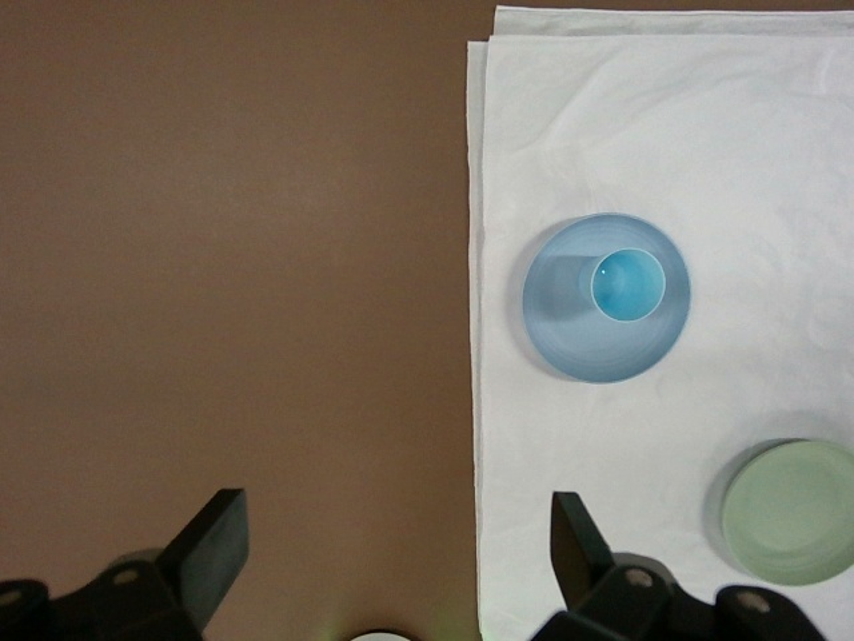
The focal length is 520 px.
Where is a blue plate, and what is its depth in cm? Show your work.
Position in the image: (594, 347)
Edge pixels: (606, 214), (606, 381)
Span in pixels = 381 - 214 = 167 px
Actual span ≈ 19.7 cm
Distance = focal length × actual span / span in pixels = 520 × 19.7 / 167 = 61.3 cm
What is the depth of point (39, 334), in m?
0.623
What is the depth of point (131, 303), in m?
0.618
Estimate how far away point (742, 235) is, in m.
0.605
